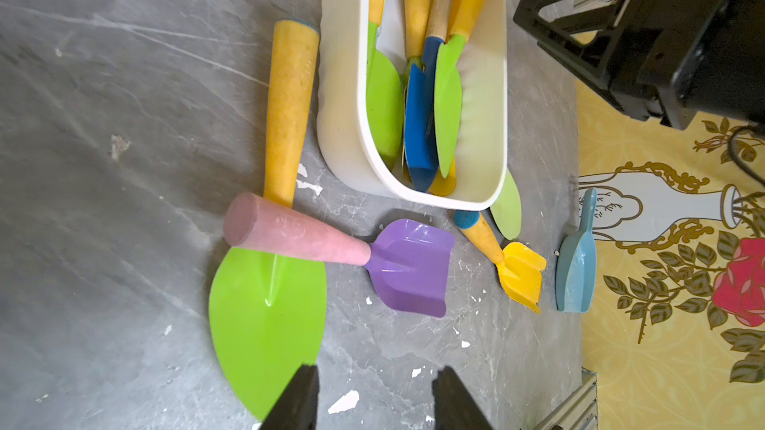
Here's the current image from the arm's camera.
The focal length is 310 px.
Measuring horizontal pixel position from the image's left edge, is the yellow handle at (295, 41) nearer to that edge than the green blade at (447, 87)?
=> Yes
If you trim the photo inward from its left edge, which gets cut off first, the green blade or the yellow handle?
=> The yellow handle
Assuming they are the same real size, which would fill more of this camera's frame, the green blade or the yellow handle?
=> The yellow handle
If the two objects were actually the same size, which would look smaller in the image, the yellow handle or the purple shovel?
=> The purple shovel
